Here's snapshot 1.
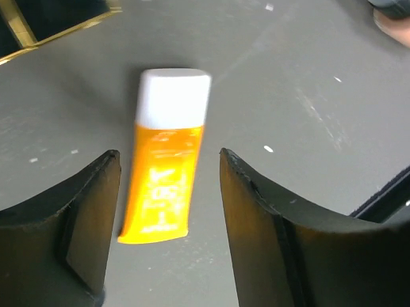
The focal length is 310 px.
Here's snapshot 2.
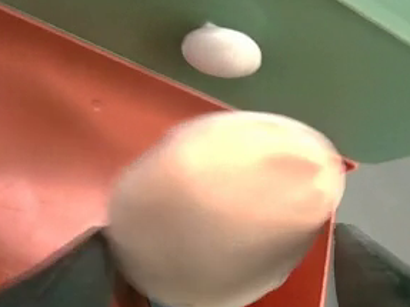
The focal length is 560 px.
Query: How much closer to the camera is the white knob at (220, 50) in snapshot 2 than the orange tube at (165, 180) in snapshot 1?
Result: 2.5 centimeters
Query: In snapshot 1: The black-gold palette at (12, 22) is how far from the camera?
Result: 11.4 centimeters
